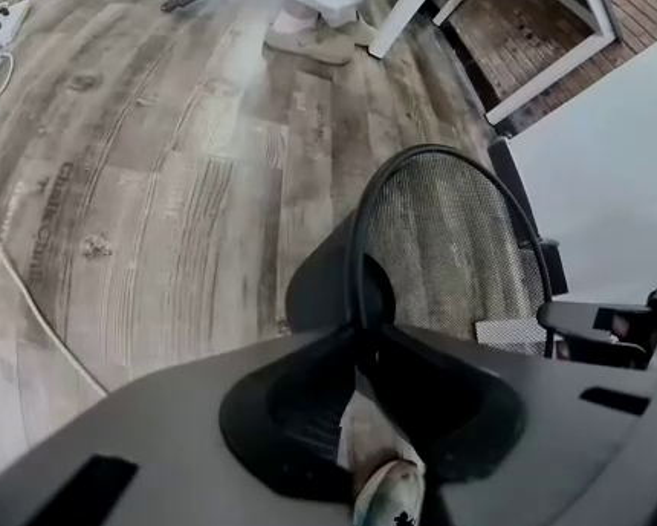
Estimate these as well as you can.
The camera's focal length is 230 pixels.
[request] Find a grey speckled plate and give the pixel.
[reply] I don't see any grey speckled plate in this image.
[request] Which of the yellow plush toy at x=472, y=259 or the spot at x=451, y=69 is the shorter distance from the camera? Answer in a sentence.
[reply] I can't see the yellow plush toy here.
[request] Distance, the spot at x=225, y=153 to the wastebasket at x=460, y=248? Tell me briefly.
[reply] approx 57cm
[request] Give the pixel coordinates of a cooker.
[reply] I can't see the cooker here.
